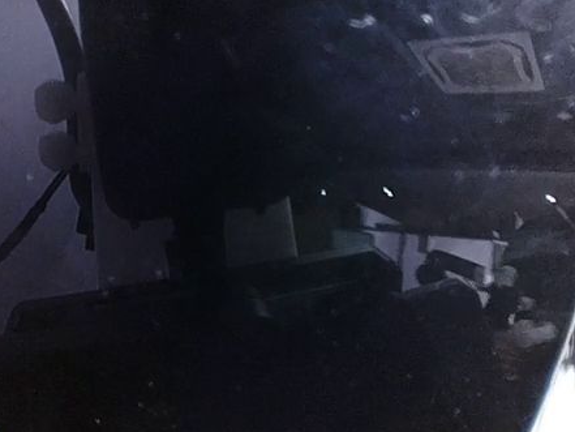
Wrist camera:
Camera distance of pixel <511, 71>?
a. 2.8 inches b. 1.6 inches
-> b
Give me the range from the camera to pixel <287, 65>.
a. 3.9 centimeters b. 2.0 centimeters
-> a
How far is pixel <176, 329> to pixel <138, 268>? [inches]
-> 0.3 inches.
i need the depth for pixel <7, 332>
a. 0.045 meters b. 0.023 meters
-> a
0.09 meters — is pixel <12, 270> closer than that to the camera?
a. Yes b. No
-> a
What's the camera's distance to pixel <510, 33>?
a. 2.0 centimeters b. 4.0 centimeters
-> b
